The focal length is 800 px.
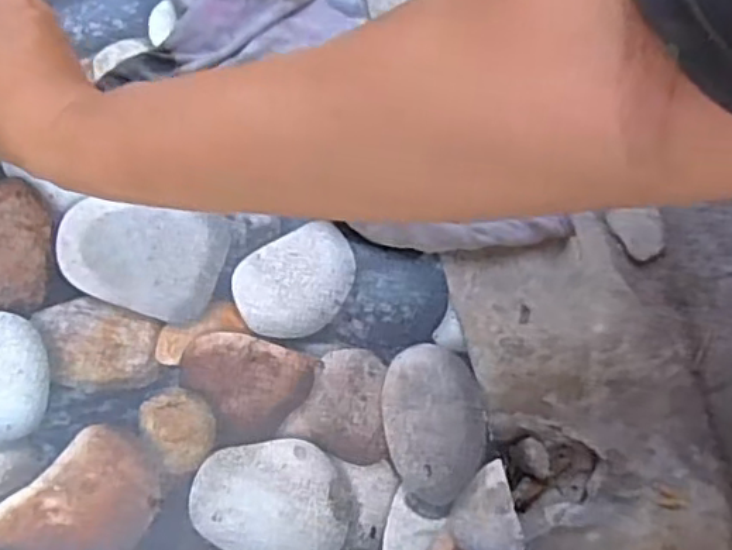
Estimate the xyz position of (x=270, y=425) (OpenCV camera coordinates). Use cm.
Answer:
(-5.8, 9.1, 47.6)

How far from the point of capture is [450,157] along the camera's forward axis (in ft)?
1.015

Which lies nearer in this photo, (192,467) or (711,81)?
(711,81)

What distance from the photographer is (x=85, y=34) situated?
541 mm

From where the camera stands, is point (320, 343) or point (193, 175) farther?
point (320, 343)

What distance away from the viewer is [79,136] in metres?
0.359

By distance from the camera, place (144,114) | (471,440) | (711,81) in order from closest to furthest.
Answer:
(711,81), (144,114), (471,440)

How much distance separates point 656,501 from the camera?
529 millimetres

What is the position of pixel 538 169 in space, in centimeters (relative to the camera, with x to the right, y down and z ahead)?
(6.3, -3.8, 30.5)

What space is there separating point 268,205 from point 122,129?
0.075 meters

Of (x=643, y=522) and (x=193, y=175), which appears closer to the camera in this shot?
(x=193, y=175)

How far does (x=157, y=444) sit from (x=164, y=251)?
12.2 cm

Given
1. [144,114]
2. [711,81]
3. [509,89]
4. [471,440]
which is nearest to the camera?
[711,81]

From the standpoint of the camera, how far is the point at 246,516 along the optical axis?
0.454m

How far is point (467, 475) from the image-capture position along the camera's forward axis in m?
0.494

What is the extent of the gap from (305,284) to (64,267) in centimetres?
15.1

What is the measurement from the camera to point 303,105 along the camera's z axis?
321mm

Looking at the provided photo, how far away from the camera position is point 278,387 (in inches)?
19.10

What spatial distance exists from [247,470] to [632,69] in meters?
0.305

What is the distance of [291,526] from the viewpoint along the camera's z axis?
458 mm

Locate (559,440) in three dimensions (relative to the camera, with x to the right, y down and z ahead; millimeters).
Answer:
(134, 116, 567)

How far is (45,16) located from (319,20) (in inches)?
9.29

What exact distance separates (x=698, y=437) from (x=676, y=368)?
0.154 ft
